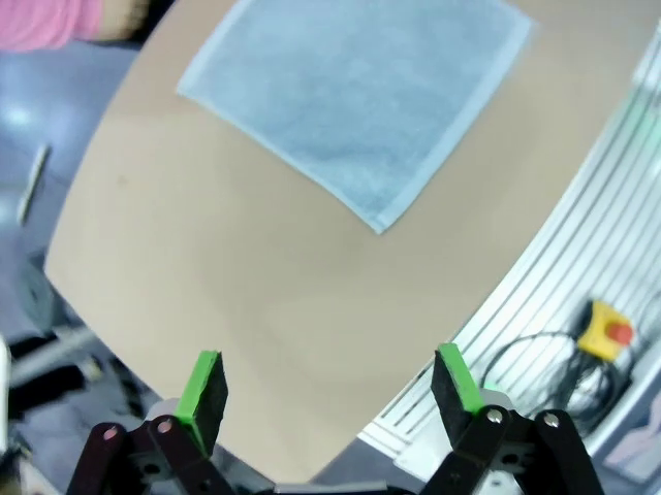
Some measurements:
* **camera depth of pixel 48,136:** 60.5 inches
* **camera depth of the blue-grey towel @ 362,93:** 16.6 inches
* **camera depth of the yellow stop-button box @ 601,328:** 18.8 inches
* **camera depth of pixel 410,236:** 17.2 inches
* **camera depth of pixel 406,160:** 16.7 inches
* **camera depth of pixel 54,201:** 62.4 inches
